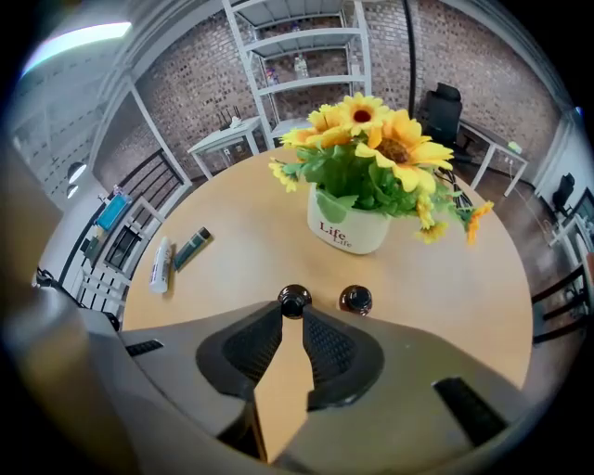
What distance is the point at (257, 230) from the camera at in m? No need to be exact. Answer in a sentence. I'd say 0.27 metres.
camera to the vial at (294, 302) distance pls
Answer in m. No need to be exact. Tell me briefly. Approximately 0.11 metres.
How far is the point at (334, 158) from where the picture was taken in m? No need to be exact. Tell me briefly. 0.10 metres, roughly.
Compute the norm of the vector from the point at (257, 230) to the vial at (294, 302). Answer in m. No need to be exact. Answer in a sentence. It's about 0.18 metres.
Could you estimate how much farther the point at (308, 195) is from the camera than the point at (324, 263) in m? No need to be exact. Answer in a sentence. It's 0.10 metres farther away.
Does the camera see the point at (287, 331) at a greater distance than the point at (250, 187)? nope
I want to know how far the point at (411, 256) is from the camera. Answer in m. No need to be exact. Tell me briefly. About 0.17 metres.
